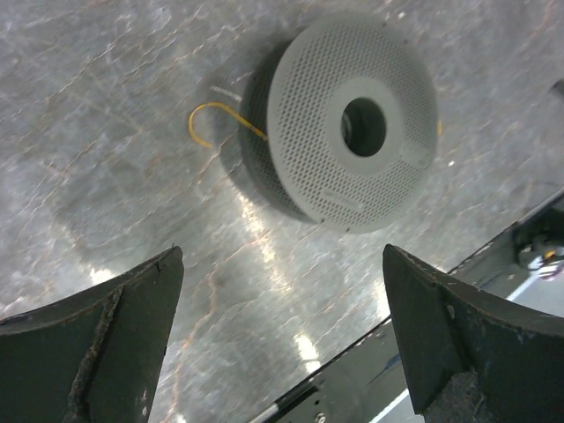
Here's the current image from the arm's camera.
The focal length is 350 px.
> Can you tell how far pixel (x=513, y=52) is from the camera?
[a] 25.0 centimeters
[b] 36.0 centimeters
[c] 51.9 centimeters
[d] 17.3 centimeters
[c]
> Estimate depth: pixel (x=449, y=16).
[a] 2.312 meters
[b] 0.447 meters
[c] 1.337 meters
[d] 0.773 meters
[b]
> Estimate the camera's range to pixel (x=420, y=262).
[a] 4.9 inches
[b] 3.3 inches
[a]
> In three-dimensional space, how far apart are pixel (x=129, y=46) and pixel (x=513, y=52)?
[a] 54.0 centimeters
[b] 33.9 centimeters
[a]
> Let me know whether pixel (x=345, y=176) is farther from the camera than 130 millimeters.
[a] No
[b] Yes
[b]
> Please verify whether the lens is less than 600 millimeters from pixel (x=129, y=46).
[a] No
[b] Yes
[b]
